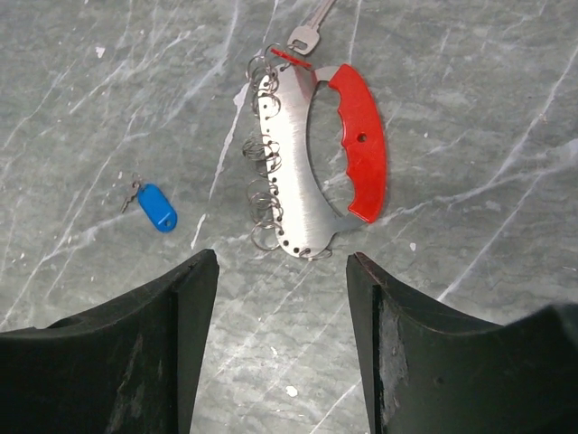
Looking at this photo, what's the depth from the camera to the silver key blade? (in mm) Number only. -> 275
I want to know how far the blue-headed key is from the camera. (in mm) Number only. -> 301
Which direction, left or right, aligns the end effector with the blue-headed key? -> left
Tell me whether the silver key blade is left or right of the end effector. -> right
